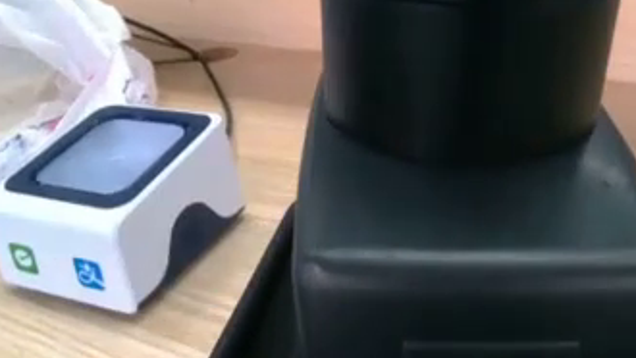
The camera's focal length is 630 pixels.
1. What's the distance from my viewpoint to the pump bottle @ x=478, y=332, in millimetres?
Around 57 mm
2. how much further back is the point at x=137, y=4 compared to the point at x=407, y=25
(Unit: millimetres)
Around 721 mm
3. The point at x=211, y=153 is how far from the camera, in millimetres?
Around 370 mm
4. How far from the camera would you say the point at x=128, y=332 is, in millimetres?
Around 326 mm
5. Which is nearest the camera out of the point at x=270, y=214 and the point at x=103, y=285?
The point at x=103, y=285
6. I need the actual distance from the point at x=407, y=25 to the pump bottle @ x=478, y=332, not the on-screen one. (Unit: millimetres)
Around 30 mm
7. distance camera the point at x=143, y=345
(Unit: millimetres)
Around 317 mm
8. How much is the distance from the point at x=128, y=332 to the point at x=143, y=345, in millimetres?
Around 15 mm
